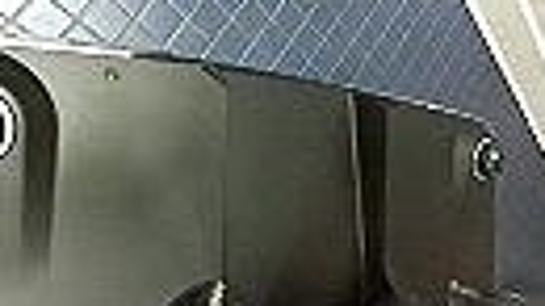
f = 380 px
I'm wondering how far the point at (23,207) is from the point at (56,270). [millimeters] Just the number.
47
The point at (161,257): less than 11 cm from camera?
nope
